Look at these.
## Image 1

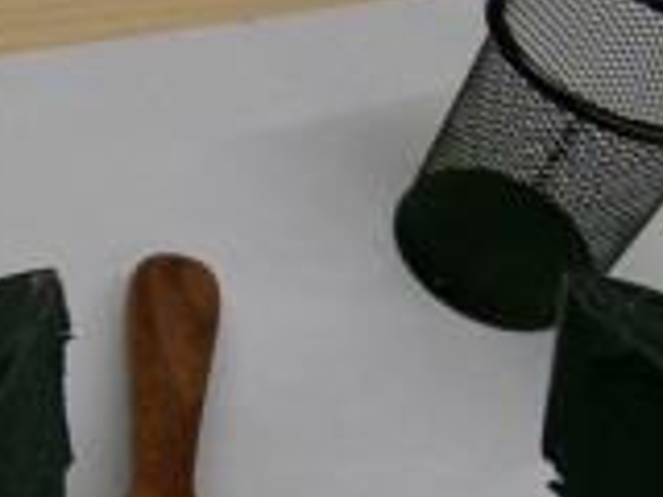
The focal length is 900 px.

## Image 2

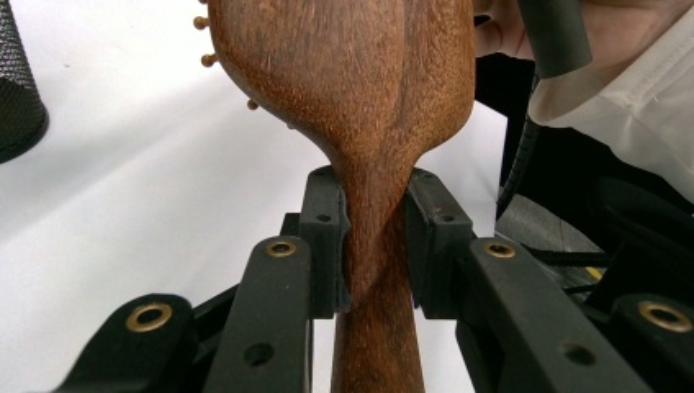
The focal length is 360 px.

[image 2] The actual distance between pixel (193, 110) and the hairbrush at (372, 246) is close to 23.5 cm.
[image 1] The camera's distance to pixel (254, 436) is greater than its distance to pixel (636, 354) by 18.6 cm.
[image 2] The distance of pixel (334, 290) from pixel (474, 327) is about 3.0 cm.
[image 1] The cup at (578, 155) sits 28.7 cm from the camera.
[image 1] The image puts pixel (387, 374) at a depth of 31.1 cm.
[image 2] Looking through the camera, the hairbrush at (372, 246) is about 9.1 cm away.
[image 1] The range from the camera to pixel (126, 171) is 34.2 cm.
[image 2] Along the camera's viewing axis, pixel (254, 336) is 5.2 cm out.
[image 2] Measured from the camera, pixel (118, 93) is 25.8 cm away.
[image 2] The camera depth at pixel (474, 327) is 7.1 cm.
